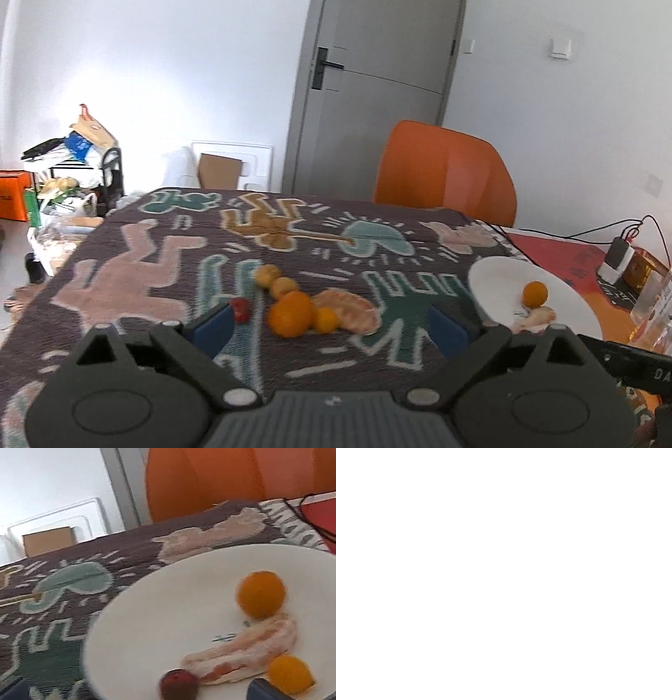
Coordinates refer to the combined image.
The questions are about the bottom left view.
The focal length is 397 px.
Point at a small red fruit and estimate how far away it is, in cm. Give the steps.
Position in the image: (178, 688)
Edges: (159, 692), (200, 686)
Size in the image = √((200 - 159)² + (692 - 686)²) = 41 px
True size ≈ 2.6 cm
Distance from the camera = focal length · true size / size in the image = 397 · 2.6 / 41 = 25.2 cm
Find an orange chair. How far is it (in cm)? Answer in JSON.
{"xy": [255, 449], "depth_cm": 78.2}
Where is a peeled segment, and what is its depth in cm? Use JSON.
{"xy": [245, 651], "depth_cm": 24.5}
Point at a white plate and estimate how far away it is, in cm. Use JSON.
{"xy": [325, 577], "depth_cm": 28.1}
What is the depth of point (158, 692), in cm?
25.9
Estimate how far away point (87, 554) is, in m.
0.552
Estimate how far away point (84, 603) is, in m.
0.422
